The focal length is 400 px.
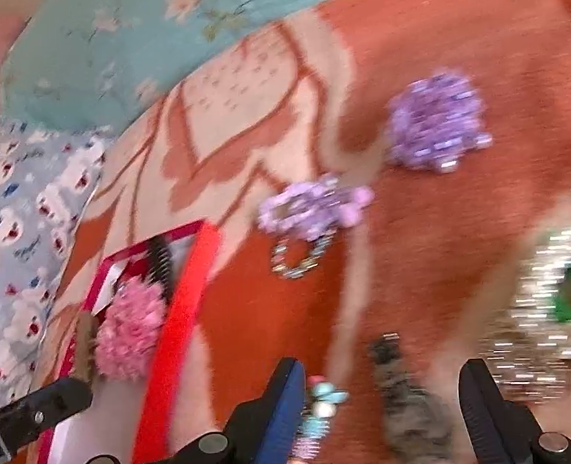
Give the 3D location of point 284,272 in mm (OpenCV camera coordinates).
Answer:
(-1, 32, 322)

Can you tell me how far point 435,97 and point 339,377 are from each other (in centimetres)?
20.0

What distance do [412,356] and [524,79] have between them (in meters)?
0.22

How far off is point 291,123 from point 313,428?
32.1 centimetres

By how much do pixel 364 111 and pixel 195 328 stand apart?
0.824 feet

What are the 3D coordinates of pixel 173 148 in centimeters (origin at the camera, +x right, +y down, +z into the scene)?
(-16.6, -12.2, 55.9)

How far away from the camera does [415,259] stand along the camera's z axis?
0.759 ft

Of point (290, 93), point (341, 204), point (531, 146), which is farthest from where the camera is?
point (290, 93)

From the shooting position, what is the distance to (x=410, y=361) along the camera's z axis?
0.19 meters

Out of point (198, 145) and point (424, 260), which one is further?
point (198, 145)

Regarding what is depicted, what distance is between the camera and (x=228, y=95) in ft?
1.71

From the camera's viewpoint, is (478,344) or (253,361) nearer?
(478,344)

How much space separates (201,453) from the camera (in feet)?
0.25

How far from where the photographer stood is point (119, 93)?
640 millimetres

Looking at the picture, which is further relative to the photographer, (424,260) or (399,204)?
(399,204)

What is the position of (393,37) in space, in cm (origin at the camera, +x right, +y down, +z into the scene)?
(10.7, -21.5, 38.6)

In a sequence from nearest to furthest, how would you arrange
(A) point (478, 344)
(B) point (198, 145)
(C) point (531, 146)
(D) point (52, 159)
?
(A) point (478, 344) < (C) point (531, 146) < (B) point (198, 145) < (D) point (52, 159)

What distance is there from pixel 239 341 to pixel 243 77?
353 millimetres

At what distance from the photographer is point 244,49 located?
49.3cm

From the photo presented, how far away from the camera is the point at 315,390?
0.706 ft

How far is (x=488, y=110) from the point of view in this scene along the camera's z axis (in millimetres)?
255

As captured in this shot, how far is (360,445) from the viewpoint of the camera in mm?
177

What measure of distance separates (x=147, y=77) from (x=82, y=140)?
0.21m
